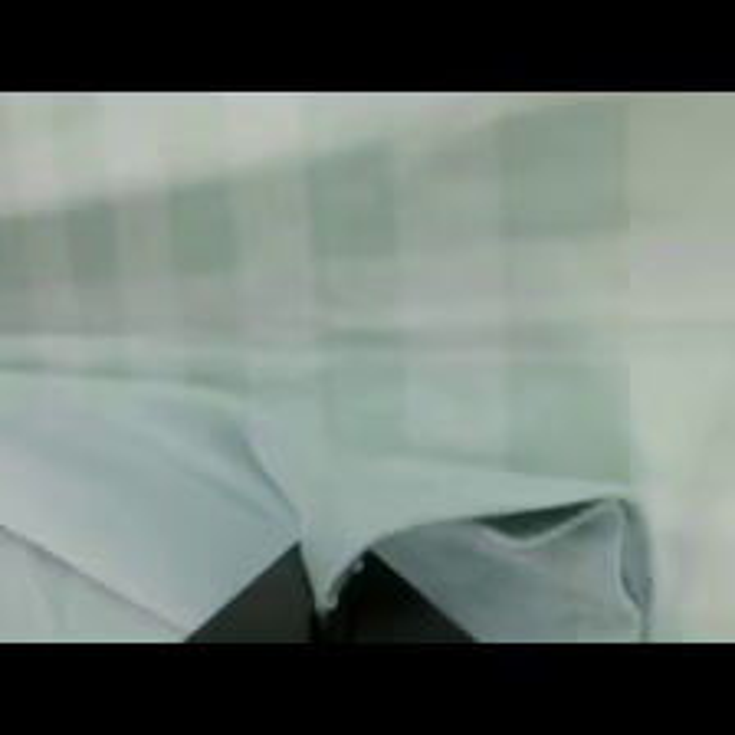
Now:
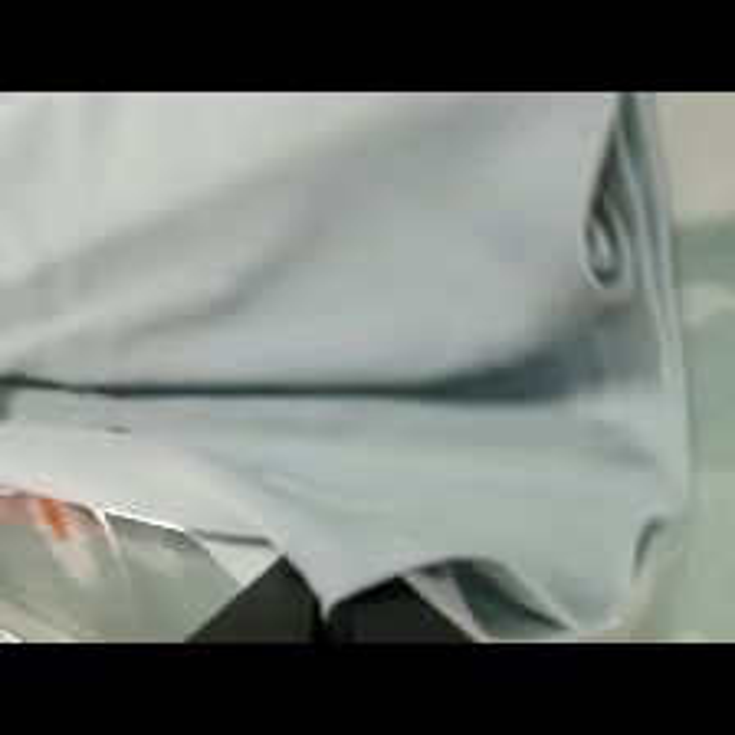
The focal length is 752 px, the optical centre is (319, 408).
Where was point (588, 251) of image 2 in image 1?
out of view
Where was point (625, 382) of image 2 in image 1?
out of view
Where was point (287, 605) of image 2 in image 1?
on the gripper
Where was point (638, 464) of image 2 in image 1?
out of view
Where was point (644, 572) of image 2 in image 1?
out of view
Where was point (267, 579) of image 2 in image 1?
on the gripper
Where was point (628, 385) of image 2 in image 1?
out of view
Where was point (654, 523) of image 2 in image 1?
out of view
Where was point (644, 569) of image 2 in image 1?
out of view
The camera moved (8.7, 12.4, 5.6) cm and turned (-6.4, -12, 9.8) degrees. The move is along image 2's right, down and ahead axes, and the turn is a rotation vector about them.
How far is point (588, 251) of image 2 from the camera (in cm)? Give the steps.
In image 1: out of view, so can't triangulate
Depth by eye ≈ 20.5 cm
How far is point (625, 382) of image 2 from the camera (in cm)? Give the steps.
In image 1: out of view, so can't triangulate
Depth by eye ≈ 21.5 cm
